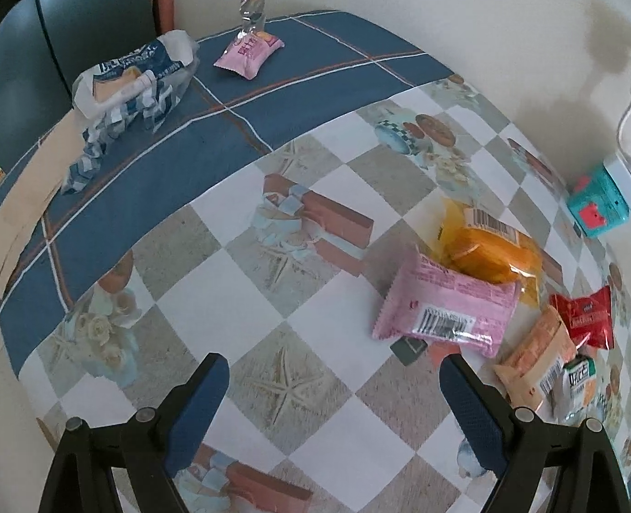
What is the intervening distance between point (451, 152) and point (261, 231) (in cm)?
21.5

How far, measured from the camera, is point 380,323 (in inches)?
6.96

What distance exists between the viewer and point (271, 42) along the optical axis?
27.0 cm

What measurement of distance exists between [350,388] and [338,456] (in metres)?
0.048

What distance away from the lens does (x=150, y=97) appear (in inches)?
6.93

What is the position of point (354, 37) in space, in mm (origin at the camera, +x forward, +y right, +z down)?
(348, 55, -354)

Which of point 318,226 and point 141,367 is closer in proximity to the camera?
point 141,367

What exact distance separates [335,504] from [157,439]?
0.474 ft

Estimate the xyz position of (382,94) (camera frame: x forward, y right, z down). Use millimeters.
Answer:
(284, 74, -192)

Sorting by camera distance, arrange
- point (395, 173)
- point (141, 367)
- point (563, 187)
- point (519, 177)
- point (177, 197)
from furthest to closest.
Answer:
point (563, 187) → point (519, 177) → point (395, 173) → point (177, 197) → point (141, 367)

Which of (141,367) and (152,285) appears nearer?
(141,367)

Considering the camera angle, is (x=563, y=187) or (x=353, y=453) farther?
(x=563, y=187)

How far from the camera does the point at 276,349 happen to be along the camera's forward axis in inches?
6.61

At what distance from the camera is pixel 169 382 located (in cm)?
15.0

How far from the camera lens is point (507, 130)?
0.312 meters

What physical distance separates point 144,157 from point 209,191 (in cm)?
8.2

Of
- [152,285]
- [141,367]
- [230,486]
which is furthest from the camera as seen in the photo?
[152,285]

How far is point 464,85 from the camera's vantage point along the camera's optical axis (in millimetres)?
332

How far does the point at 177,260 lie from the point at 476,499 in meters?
0.301

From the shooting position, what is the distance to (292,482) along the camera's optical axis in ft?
0.443

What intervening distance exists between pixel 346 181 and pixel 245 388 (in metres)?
0.171

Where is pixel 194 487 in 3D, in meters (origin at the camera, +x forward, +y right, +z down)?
(0.123, -0.082, 0.146)

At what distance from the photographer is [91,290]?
16.1 cm
